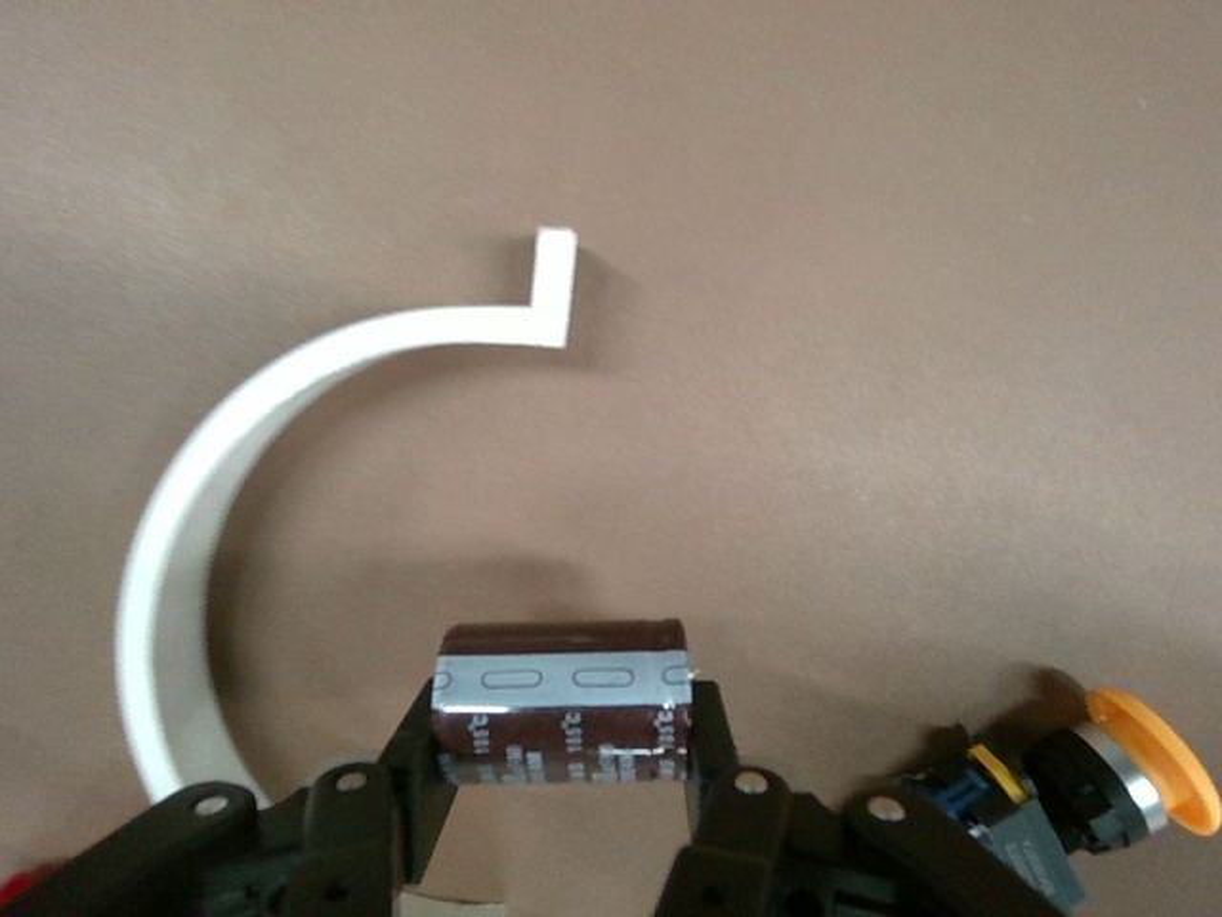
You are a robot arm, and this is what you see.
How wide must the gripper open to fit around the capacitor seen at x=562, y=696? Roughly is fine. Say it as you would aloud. Three centimetres.
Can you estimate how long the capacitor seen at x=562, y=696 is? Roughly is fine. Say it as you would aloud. Five centimetres.
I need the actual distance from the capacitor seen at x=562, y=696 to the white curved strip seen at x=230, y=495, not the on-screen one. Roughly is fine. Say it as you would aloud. Ten centimetres.
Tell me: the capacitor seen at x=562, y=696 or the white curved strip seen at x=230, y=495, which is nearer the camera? The capacitor.
